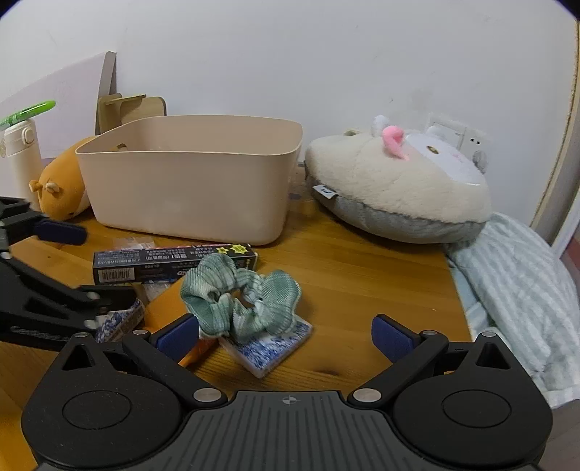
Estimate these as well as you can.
Can you see whether point (338, 344) or point (276, 145) is farther from the camera? Format: JSON Answer: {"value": "point (276, 145)"}
What distance separates point (353, 73) from the camera in cm? Format: JSON Answer: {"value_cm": 44.2}
Point (116, 244) further away than point (320, 146)? Format: JSON Answer: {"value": false}
What's the depth of point (302, 33) in this frame in cm? Format: JSON Answer: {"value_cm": 40.6}
Determine the distance from point (353, 73) to point (302, 33). (in cm) Format: JSON Answer: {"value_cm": 13.4}
please estimate depth for point (391, 259)
(in cm) Format: JSON Answer: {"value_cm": 32.8}
Length of the straight line joining point (338, 344) and point (116, 244) in cm? Format: JSON Answer: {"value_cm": 28.7}
Find the real distance, not the image one, between point (391, 259) and point (276, 145). (in cm) Format: JSON Answer: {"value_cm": 24.6}
